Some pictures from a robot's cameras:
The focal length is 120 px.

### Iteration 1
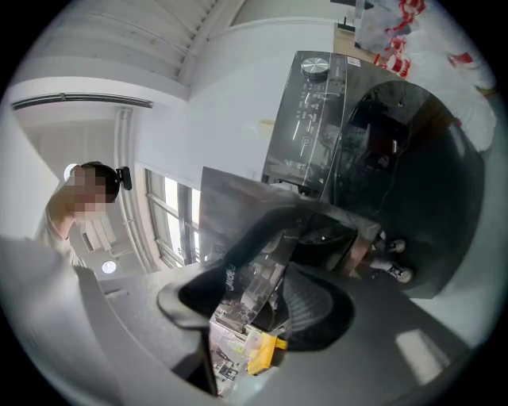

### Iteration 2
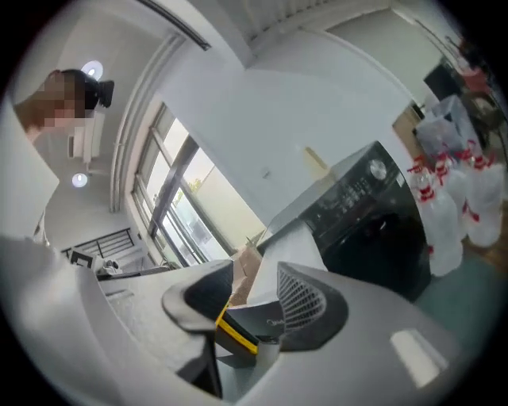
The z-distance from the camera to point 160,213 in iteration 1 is 288 cm.
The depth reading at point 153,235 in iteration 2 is 328 cm.
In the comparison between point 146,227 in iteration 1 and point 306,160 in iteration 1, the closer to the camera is point 306,160 in iteration 1.
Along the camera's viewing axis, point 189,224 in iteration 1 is 227 cm out.
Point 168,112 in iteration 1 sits 133 cm from the camera.
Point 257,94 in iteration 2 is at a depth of 104 cm.
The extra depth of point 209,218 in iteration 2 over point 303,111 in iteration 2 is 107 cm.
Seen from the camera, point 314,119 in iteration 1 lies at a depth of 19 cm.
